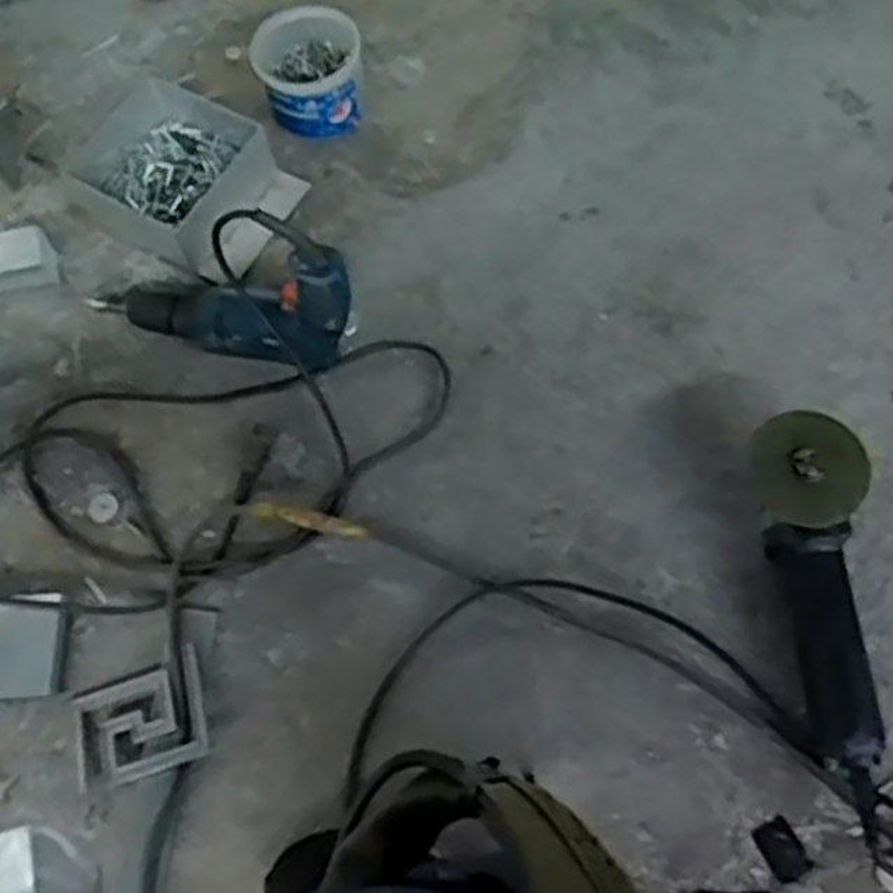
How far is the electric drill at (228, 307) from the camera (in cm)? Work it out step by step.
Edges: (122, 295), (351, 295)
Physical size ≈ 21.3 cm
Size in the image = 351 − 122 = 229 px
Focal length ≈ 1030 px
Depth = focal length × physical size / size in the image = 1030 × 21.3 / 229 = 95.8 cm
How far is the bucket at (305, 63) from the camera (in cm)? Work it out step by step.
Edges: (305, 5), (305, 137)
Physical size ≈ 14.2 cm
Size in the image = 137 − 5 = 132 px
Depth = focal length × physical size / size in the image = 1030 × 14.2 / 132 = 110.8 cm
